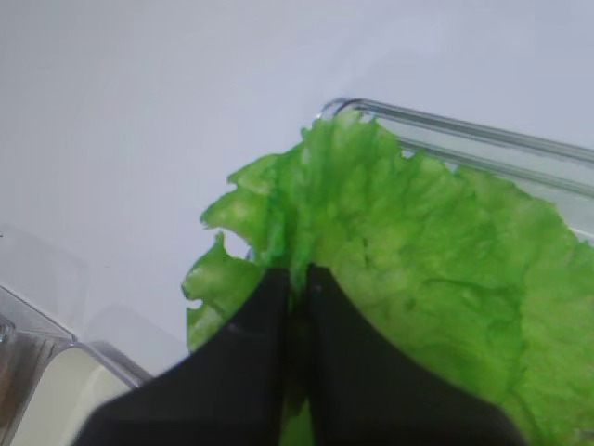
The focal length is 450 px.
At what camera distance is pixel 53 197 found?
0.358 meters

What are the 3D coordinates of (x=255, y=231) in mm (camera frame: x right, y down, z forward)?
(-13, 7, 135)

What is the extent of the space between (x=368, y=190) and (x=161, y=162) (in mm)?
192

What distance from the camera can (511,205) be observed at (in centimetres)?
15.7

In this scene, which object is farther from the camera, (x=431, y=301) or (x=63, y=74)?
(x=63, y=74)

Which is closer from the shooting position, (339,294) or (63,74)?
(339,294)

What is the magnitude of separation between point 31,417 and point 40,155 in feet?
0.713

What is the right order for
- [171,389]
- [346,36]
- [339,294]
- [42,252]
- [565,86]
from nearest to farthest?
1. [171,389]
2. [339,294]
3. [565,86]
4. [346,36]
5. [42,252]

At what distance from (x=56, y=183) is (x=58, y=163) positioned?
0.018 metres

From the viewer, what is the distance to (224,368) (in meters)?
0.070

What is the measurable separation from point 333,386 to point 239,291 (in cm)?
7.0

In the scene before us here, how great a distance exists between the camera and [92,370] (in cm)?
27.2

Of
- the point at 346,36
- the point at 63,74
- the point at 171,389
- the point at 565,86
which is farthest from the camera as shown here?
the point at 63,74

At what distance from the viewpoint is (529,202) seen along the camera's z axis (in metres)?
0.156

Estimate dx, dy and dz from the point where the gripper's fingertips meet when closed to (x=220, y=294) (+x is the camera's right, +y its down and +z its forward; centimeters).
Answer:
(-2.2, -0.1, 0.8)

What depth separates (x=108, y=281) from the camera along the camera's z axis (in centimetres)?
29.6

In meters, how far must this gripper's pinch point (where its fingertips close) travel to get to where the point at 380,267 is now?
0.042

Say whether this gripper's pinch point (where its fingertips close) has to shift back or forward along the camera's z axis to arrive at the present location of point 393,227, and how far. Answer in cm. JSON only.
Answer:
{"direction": "forward", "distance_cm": 3.5}

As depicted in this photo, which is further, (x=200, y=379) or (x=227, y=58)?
(x=227, y=58)

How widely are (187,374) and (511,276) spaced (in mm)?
120

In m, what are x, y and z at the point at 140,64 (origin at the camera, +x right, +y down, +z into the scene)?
(-0.124, -0.113, 0.357)

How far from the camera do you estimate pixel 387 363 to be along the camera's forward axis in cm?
7.2

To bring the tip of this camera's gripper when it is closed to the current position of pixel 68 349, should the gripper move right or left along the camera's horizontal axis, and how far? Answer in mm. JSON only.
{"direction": "left", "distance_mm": 133}

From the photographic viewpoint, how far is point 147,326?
26.7 centimetres

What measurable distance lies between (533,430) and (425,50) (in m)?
0.175

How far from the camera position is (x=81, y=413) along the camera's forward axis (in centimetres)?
27.0

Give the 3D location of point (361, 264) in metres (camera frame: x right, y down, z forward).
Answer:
(0.021, 0.019, 0.152)
